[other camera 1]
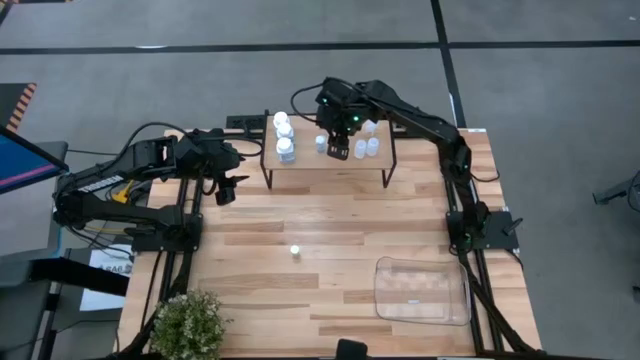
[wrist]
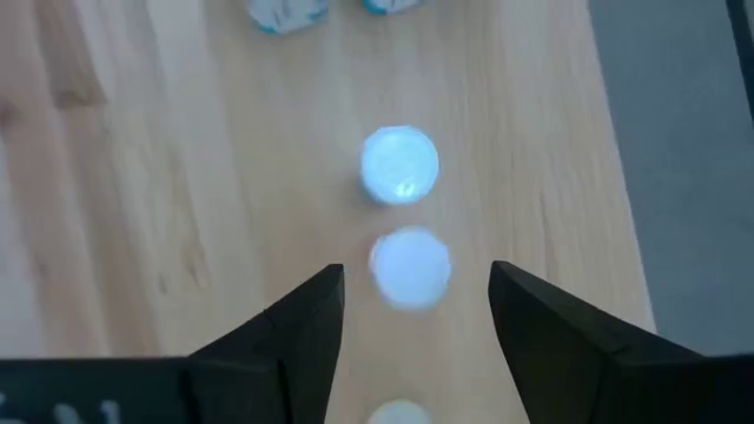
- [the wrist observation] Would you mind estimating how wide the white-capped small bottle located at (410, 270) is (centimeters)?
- 2.8 cm
